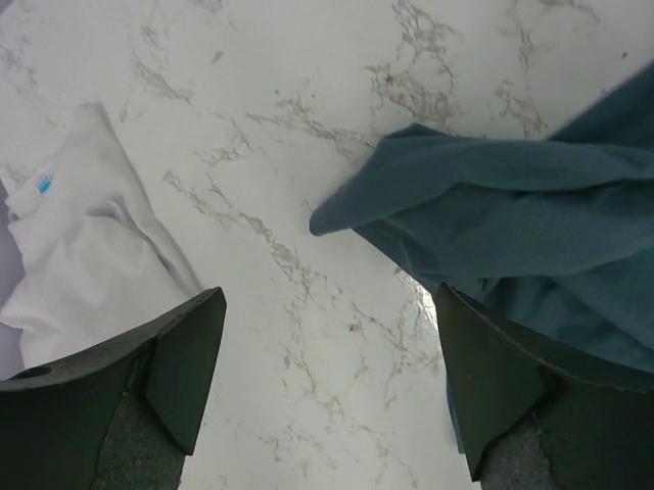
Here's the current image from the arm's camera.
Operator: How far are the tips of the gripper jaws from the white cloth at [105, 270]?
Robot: Close to 11.5 inches.
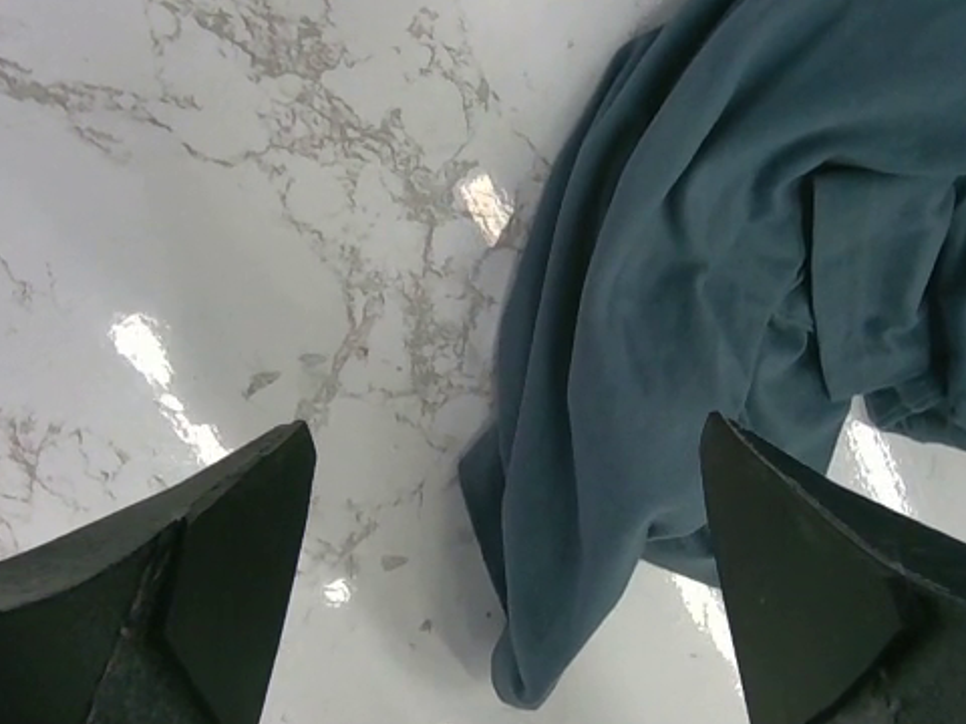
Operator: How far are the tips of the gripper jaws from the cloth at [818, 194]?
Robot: Close to 8.4 inches.
